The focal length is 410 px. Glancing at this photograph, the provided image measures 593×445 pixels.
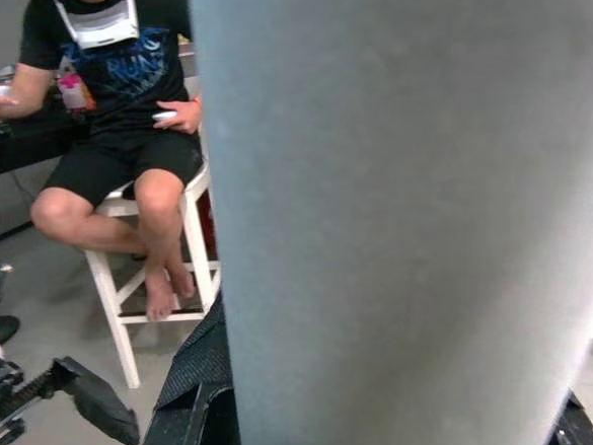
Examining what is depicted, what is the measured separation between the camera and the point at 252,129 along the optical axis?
4.8 centimetres

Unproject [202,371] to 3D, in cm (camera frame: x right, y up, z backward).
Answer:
(-1.5, -2.4, -6.7)

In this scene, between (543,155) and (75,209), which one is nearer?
(543,155)

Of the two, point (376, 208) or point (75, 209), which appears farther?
point (75, 209)

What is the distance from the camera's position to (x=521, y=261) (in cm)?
4.8

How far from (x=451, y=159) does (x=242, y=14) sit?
29 mm

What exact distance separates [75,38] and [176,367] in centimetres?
125.0

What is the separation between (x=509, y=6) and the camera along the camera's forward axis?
0.139ft

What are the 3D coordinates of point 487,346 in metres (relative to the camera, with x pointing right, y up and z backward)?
(0.024, -0.016, -0.052)

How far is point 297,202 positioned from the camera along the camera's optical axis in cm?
4.9

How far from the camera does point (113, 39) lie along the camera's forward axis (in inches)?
42.32

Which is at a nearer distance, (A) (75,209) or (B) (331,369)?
(B) (331,369)

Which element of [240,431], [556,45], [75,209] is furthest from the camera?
[75,209]

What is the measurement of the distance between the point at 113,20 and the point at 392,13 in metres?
1.23

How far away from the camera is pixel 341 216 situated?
4.8 centimetres

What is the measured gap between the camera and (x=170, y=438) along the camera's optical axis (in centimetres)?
6.0

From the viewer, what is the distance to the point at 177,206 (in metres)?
1.11

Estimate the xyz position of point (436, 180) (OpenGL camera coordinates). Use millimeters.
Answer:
(16, 5, -46)

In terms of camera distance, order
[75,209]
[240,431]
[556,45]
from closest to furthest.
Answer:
[556,45]
[240,431]
[75,209]

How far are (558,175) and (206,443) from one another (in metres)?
0.06

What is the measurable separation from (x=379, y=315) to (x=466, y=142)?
23 mm

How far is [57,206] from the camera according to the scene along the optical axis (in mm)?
1020
